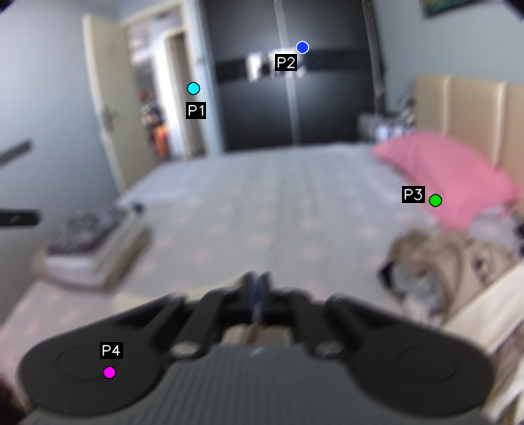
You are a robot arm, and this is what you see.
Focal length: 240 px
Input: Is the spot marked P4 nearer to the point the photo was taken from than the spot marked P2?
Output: yes
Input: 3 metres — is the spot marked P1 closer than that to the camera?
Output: no
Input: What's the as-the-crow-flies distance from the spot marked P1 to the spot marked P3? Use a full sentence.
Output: The straight-line distance between the spot marked P1 and the spot marked P3 is 4.21 metres.
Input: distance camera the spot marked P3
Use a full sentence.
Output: Measured from the camera, the spot marked P3 is 0.74 metres away.
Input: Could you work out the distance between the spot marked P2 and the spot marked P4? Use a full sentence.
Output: In the real scene, the spot marked P2 and the spot marked P4 are separated by 2.66 metres, point to point.
